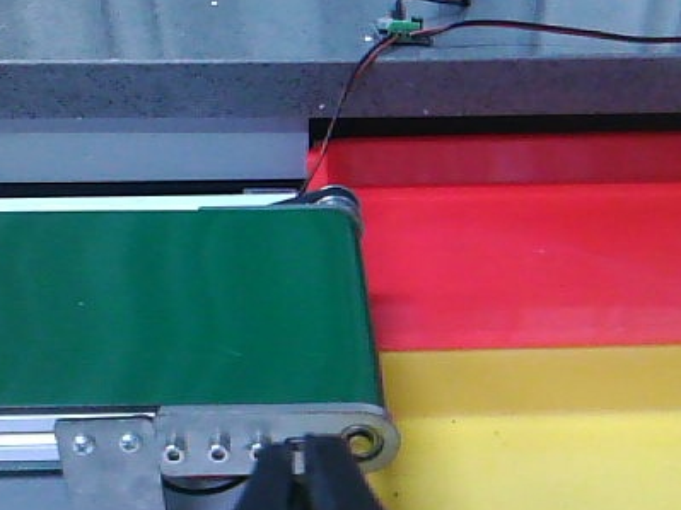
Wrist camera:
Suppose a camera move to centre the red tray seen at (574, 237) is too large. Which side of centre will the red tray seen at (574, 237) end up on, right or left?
Left.

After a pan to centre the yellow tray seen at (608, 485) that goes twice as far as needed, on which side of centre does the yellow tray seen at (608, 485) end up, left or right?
Left.

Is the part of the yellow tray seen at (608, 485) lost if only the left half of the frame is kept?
Yes.

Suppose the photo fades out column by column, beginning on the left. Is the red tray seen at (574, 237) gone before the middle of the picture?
No.

